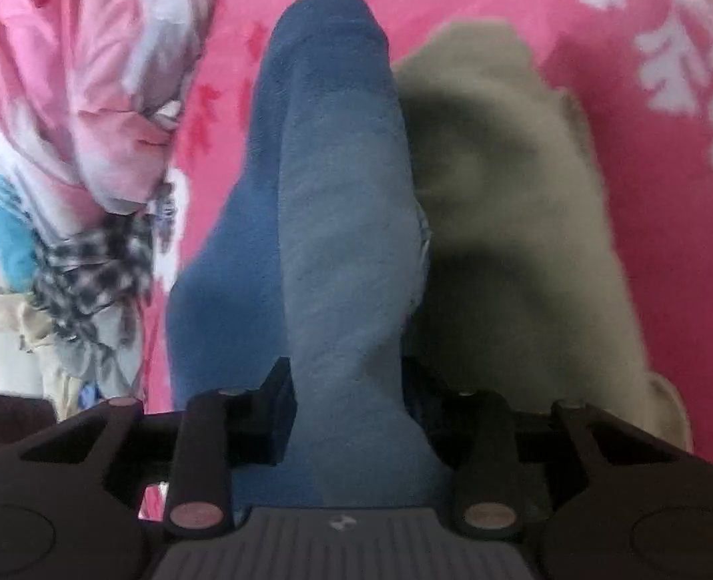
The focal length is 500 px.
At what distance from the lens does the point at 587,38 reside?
16.6 cm

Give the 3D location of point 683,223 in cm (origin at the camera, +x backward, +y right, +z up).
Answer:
(-14.4, 11.3, 2.1)

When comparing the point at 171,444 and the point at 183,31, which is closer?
the point at 171,444

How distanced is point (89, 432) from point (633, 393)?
125mm

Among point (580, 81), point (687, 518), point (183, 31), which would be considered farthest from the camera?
point (183, 31)

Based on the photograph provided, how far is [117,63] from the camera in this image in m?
0.597

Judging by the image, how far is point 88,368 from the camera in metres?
1.039

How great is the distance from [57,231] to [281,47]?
3.054ft

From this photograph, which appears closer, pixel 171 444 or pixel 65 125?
pixel 171 444

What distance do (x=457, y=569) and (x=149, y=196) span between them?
0.808 m

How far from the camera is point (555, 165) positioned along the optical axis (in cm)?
12.8

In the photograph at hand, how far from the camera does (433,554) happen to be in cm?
5.3

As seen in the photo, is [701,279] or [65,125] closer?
[701,279]

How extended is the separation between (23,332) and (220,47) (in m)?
1.052

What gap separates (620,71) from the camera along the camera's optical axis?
15.7cm

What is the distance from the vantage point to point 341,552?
2.10 inches

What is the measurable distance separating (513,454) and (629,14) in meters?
0.169

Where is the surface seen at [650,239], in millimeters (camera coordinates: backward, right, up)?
(-155, 105, 17)

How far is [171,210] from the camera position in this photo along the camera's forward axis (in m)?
0.699

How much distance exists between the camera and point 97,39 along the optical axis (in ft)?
1.998

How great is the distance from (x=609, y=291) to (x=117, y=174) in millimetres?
737

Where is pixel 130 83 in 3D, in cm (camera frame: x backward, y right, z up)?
(-59.8, -31.1, 28.2)

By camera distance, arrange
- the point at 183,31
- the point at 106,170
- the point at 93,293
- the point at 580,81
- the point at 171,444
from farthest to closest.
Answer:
1. the point at 93,293
2. the point at 106,170
3. the point at 183,31
4. the point at 580,81
5. the point at 171,444
